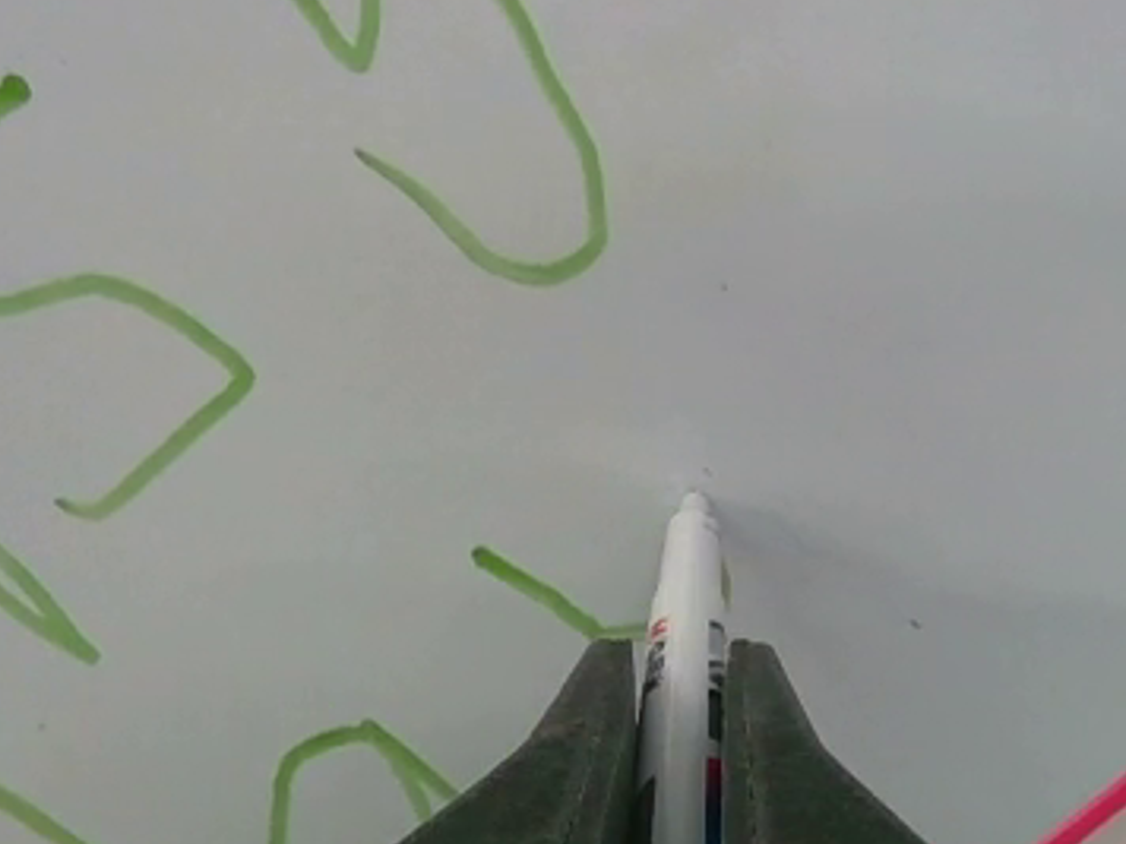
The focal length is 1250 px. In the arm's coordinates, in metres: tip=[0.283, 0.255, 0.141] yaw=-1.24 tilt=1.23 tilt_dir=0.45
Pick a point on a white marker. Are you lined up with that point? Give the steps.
White marker: at (687, 640)
Where the gripper would land, going straight down: (691, 676)
Gap right in the picture ≈ 0.002 m
Gap up in the picture ≈ 0.003 m
Picture right, in the arm's axes = (cos(yaw), sin(yaw)) = (cos(-1.24), sin(-1.24)) = (0.325, -0.946)
Picture up, in the arm's axes = (-sin(yaw), cos(yaw)) = (0.946, 0.325)
Move = gap right × picture right + gap up × picture up = 0.002 × (0.325, -0.946) + 0.003 × (0.946, 0.325) = (0.003, -0.001) m
Goal = tip + move = (0.283, 0.255) + (0.003, -0.001) = (0.286, 0.254) m
Distance to move = √(0.003² + (-0.001)²) = 0.003 m
Lined up (within 0.02 m)? 0.003 < 0.02, so yes
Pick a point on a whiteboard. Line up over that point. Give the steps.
Whiteboard: at (1083, 181)
Where the gripper would land, going straight down: (691, 676)
Gap right in the picture ≈ 0.052 m
Gap up in the picture ≈ 0.086 m
Picture right, in the arm's axes = (cos(yaw), sin(yaw)) = (cos(-1.24), sin(-1.24)) = (0.325, -0.946)
Picture up, in the arm's axes = (-sin(yaw), cos(yaw)) = (0.946, 0.325)
Move = gap right × picture right + gap up × picture up = 0.052 × (0.325, -0.946) + 0.086 × (0.946, 0.325) = (0.098, -0.021) m
Goal = tip + move = (0.283, 0.255) + (0.098, -0.021) = (0.381, 0.234) m
Distance to move = √(0.098² + (-0.021)²) = 0.100 m
Lined up to begin with (within 0.02 m)? 0.100 ≥ 0.02, so no
